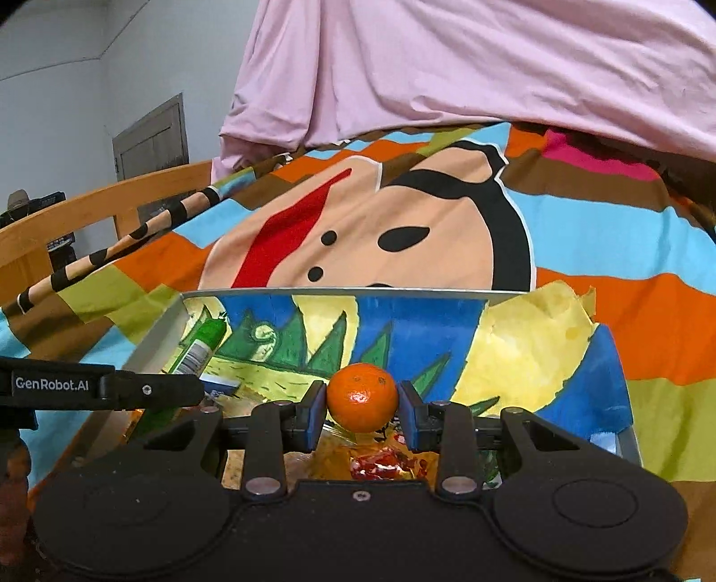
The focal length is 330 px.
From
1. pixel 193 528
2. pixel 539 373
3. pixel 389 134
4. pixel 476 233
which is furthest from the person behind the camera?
pixel 389 134

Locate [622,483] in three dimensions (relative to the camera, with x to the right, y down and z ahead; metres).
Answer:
(0.052, 0.035, 0.045)

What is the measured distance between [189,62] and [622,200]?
1.464 m

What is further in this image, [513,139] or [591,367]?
[513,139]

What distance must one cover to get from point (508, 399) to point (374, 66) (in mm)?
582

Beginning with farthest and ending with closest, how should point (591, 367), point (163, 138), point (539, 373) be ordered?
point (163, 138), point (539, 373), point (591, 367)

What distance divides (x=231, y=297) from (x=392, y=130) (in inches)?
13.23

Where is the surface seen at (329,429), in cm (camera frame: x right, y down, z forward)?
(-1.8, 6.3, 17.0)

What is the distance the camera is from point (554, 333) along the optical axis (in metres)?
0.203

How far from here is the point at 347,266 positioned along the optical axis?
0.283 meters

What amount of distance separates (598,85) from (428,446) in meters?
0.432

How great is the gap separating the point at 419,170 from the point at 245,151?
42.6cm

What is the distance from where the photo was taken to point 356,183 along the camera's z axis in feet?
1.101

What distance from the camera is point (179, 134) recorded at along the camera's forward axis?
1126 mm

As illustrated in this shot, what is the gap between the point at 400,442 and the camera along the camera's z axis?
16.1cm

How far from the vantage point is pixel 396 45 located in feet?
1.499

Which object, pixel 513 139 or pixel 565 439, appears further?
pixel 513 139

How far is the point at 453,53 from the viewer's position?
395 millimetres

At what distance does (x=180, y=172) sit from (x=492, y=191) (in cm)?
56.7

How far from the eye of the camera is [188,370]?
0.174 m

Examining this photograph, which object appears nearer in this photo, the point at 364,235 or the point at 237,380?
the point at 237,380

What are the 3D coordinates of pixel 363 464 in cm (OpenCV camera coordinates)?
(0.1, 7.5, 15.1)

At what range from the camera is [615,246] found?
22.1cm
